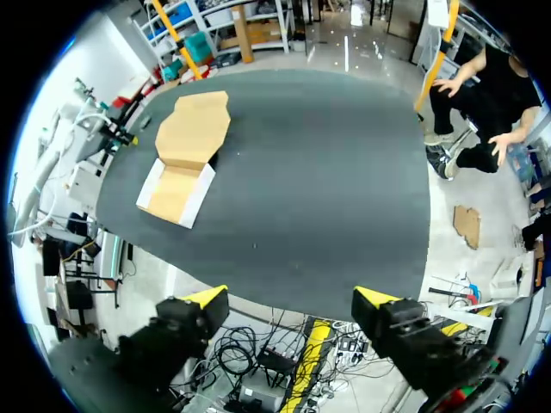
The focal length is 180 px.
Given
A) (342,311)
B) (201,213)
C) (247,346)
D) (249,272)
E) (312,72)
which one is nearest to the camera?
(342,311)

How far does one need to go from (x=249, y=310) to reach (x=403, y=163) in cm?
104.0

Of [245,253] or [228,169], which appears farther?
[228,169]

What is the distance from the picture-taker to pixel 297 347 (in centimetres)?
84.8

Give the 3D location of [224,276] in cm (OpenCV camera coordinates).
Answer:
(-12.6, 11.1, 33.0)

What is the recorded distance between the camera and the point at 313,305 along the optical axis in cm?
29.9

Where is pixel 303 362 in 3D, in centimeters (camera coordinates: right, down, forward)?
(9.4, 84.9, 83.1)

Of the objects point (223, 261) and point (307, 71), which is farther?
point (307, 71)

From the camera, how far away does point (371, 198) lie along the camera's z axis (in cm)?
33.2

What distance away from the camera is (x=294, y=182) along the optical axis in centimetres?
35.8

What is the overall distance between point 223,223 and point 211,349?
1.006 meters

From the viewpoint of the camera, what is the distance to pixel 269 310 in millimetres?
953

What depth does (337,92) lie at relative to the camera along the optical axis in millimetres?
418

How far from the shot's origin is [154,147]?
18.14 inches

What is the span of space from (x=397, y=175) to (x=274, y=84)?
45.5 cm

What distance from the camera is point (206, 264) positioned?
340 millimetres

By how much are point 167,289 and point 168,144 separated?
1209 mm

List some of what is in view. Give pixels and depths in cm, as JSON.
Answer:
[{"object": "box", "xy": [185, 155], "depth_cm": 36.1}]
